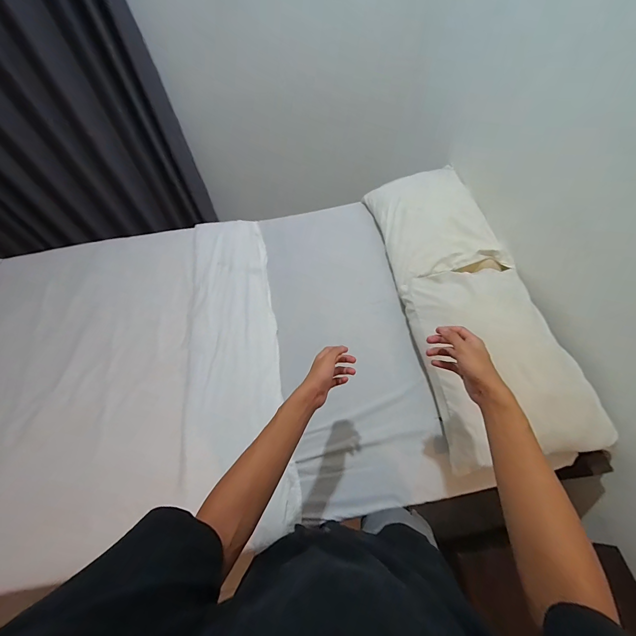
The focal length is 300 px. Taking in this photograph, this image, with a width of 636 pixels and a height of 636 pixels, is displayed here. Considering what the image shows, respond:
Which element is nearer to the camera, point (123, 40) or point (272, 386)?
point (272, 386)

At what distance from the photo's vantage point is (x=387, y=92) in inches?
50.05

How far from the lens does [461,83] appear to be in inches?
48.05

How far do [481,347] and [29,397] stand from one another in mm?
1400

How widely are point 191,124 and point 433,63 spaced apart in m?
1.078

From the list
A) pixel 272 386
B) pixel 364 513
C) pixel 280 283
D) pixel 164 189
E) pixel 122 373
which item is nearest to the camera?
pixel 364 513

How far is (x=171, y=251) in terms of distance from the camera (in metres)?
1.327

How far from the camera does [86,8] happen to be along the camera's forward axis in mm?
1021

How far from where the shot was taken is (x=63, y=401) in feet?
3.308

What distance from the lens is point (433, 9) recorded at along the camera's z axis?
1.127 meters

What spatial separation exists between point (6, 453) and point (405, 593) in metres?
1.328

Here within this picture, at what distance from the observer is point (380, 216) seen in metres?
1.252

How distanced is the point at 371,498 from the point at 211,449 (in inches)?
18.19

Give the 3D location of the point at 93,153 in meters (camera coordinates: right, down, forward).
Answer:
(-1.067, -0.782, 1.438)

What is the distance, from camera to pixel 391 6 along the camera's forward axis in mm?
1130

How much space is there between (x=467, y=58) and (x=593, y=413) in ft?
4.335

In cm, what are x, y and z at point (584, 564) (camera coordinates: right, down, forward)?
(28.7, 26.5, 32.6)

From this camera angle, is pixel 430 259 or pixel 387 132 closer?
pixel 430 259

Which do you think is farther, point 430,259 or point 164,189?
point 164,189

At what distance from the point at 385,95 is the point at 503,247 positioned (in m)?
0.801

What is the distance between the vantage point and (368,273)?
1408 mm

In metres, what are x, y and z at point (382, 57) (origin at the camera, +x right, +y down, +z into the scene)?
(0.259, -1.040, 1.210)

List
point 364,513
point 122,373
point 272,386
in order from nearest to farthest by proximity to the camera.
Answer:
1. point 364,513
2. point 272,386
3. point 122,373
